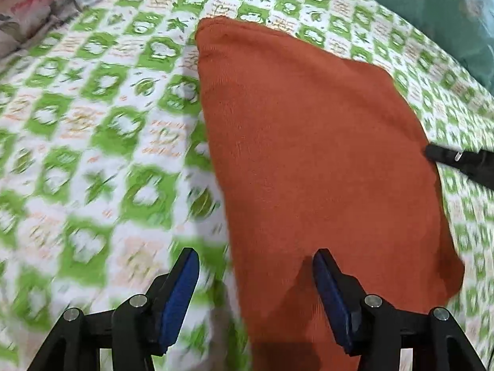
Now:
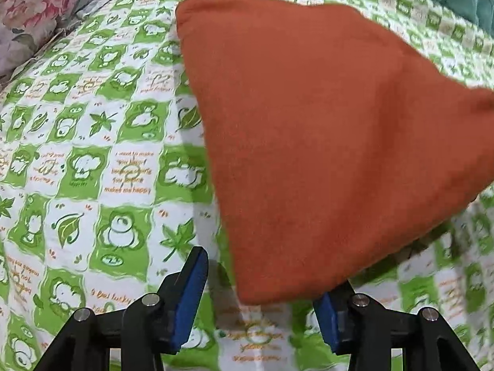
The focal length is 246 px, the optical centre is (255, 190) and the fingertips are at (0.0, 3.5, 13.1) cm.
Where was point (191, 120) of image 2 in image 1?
[202, 208]
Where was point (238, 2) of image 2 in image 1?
[266, 40]
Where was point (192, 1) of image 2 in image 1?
[216, 27]
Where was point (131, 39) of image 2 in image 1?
[134, 60]
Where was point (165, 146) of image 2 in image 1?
[174, 238]
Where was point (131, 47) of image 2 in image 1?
[134, 73]
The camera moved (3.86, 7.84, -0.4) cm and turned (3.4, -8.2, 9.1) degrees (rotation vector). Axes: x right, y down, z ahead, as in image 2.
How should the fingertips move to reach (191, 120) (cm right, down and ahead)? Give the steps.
Same point in image 1: (202, 208)
Lens distortion: small
Without the rotation = (202, 208) rotated by (-3.4, 8.2, -9.1) degrees = (242, 228)
Disparity in y = 228 − 120 = 108 px
Pixels from centre = 228 − 190 = 38 px
Depth = (focal length × move down − pixels from centre × move ahead) ÷ disparity = (246 × 7.84 − 38 × (-0.4)) ÷ 108 = (1928.64 − (-15.2)) ÷ 108 = 1943.84 ÷ 108 = 18.0 cm
Right of the camera ≈ -5.0 cm
Down from the camera ≈ -5.4 cm
From the fingertips = (right, down, depth) − fingertips = (-5.0, -5.4, 18.0) − (0.0, 3.5, 13.1) = (-5.0, -8.9, 4.9) cm
If I closed now, would that point be between the fingertips? no
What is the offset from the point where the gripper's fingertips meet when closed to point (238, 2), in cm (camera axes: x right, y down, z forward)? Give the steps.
Same point in image 1: (266, 40)
Lens distortion: too large to triangulate
Depth by eye ≈ 20.6 cm
Right of the camera ≈ -1.8 cm
Down from the camera ≈ -20.1 cm
From the fingertips = (right, down, depth) − fingertips = (-1.8, -20.1, 20.6) − (0.0, 3.5, 13.1) = (-1.8, -23.6, 7.5) cm
If I closed now, would that point be between the fingertips? no
